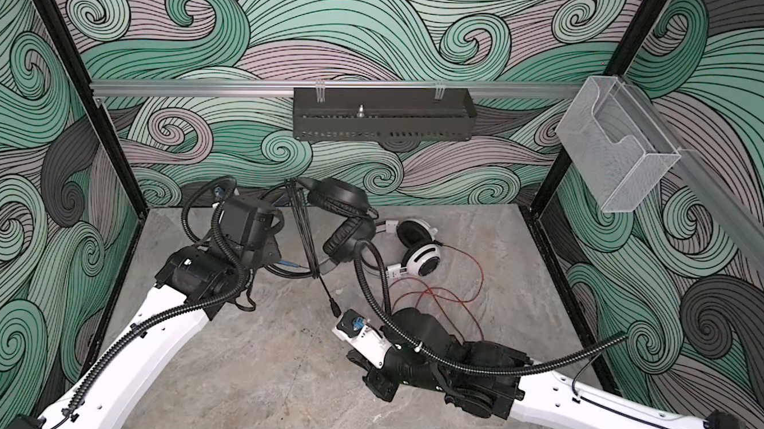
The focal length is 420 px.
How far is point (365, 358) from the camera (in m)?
0.619
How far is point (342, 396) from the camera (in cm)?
88.4
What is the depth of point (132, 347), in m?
0.438
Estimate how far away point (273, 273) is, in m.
0.728
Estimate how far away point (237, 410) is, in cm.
86.1
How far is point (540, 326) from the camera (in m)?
0.998
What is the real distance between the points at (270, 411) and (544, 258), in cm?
84.6
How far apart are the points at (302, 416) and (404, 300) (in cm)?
37.8
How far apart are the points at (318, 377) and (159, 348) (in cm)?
52.7
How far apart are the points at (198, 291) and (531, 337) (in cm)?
83.0
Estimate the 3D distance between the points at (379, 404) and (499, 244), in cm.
58.9
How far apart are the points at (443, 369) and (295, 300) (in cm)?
56.5
